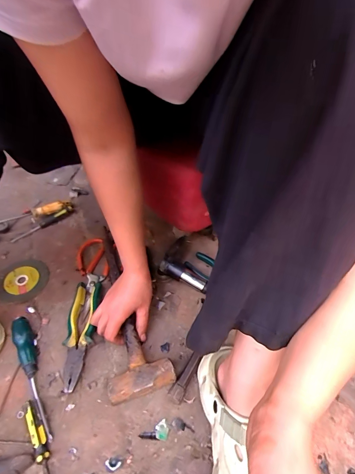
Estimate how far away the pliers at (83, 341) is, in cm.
47.9
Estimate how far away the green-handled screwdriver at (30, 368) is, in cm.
44.5
